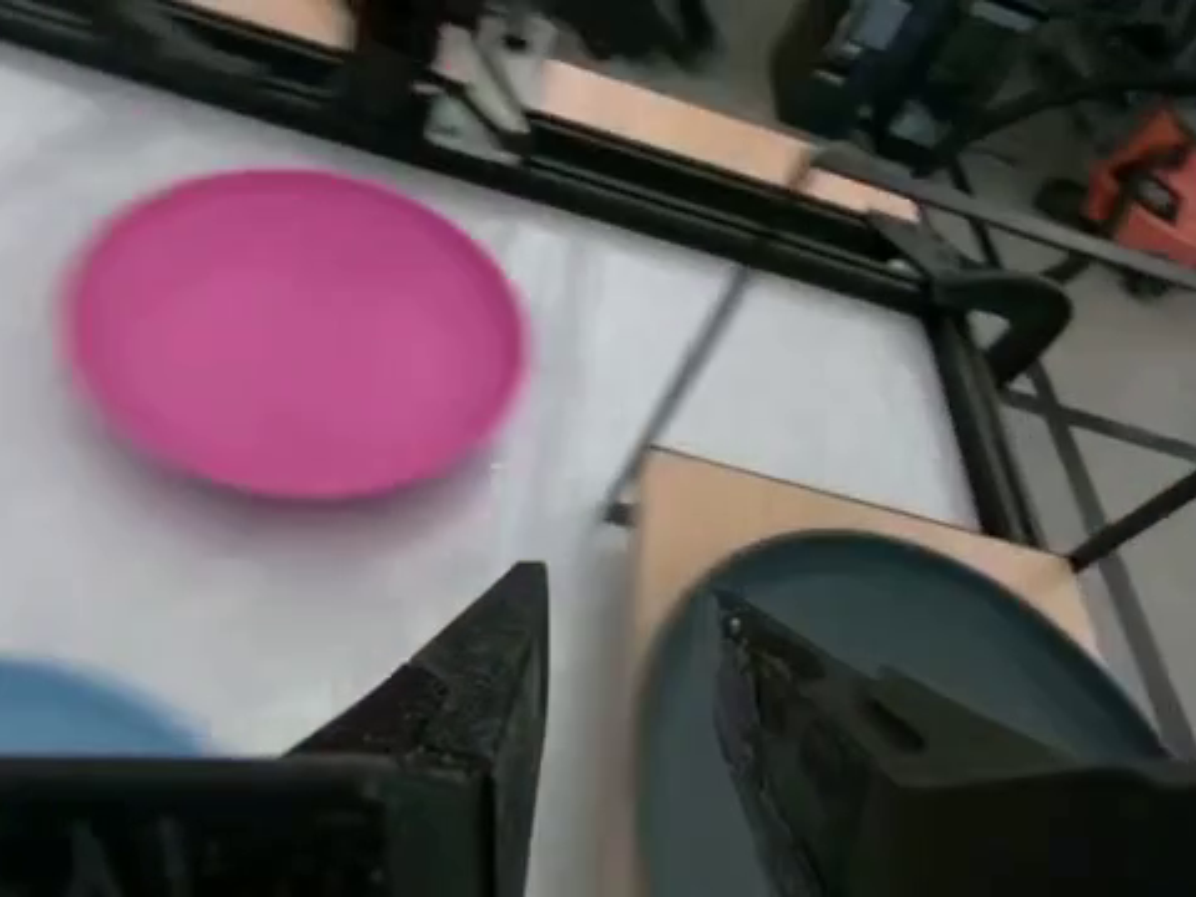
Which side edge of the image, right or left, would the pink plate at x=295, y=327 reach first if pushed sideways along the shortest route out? left
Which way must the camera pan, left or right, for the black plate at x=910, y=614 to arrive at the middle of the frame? right
